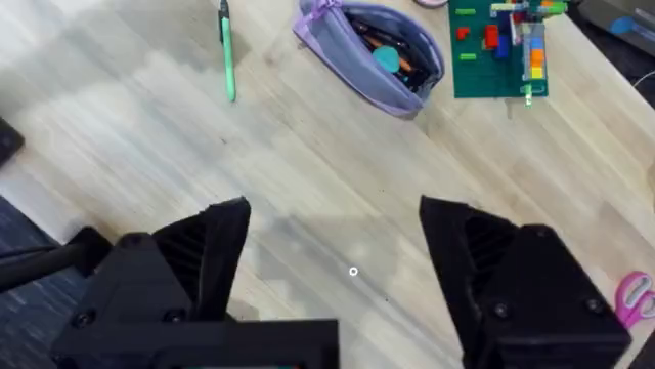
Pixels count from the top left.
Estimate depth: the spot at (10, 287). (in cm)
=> Roughly 32.8 cm.
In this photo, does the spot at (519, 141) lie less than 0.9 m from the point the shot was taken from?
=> Yes.
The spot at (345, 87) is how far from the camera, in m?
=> Roughly 0.549 m.
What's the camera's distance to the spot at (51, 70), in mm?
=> Roughly 487 mm.
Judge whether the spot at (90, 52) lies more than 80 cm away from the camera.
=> No.
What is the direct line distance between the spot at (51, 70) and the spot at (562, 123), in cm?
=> Roughly 74.9 cm.
